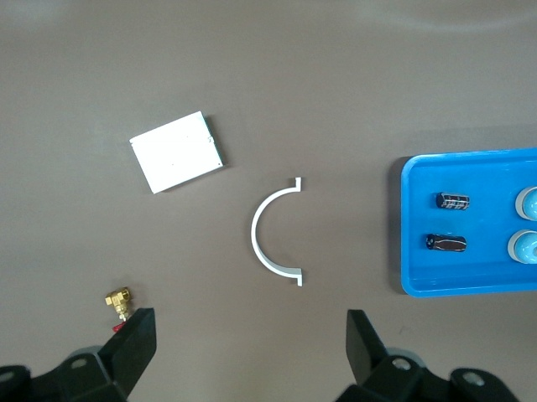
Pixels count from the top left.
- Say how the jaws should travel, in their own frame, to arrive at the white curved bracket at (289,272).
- 4.4 cm right, 10.1 cm down, 42.8 cm forward.
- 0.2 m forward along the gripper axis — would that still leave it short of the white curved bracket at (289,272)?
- yep
